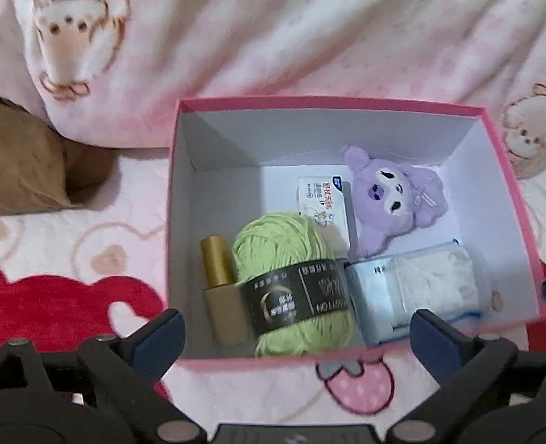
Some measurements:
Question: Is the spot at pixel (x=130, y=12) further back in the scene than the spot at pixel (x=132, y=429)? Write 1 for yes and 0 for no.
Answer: 1

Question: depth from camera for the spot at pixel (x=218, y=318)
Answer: About 12.3 inches.

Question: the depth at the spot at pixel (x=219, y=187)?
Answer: About 15.5 inches.

